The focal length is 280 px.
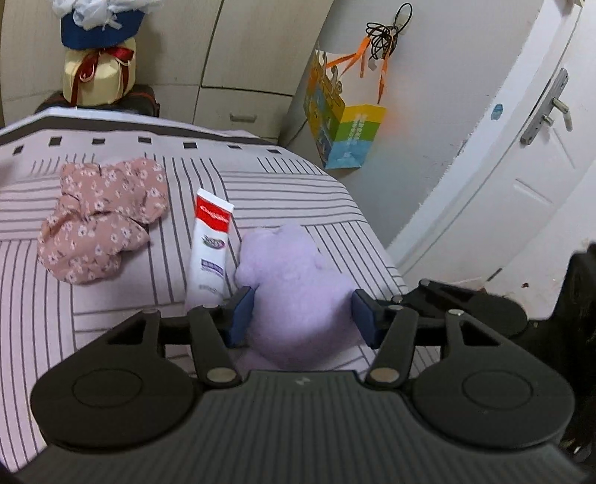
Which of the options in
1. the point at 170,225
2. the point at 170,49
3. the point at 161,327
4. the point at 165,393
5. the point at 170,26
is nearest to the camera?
the point at 165,393

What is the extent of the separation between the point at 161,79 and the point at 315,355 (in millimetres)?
868

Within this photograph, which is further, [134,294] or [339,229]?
[339,229]

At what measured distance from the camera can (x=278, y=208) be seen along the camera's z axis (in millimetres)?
254

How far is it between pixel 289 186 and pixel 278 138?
0.871 meters

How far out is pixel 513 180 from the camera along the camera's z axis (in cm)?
55.3

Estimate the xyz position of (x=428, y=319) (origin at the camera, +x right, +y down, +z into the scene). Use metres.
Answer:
(0.051, 0.036, 0.098)

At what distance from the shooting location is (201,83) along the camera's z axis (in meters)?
0.753

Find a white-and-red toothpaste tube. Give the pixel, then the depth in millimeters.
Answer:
[209,245], 176 millimeters

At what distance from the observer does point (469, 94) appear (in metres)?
0.397

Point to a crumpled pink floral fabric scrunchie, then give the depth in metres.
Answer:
[100,215], 0.123 metres

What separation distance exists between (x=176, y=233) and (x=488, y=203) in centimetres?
70.6

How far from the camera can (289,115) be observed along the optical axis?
1001 mm

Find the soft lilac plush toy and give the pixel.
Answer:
[298, 290]

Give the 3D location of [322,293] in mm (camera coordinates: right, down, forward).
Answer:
(12, 36, 153)

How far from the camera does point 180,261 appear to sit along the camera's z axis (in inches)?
6.69

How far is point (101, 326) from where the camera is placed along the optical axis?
121mm

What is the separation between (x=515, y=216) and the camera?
0.720 meters

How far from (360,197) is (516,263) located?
102.3 centimetres

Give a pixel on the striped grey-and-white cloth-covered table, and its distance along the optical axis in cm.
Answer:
(111, 317), 12.7 cm

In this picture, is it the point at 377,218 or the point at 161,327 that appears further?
the point at 377,218
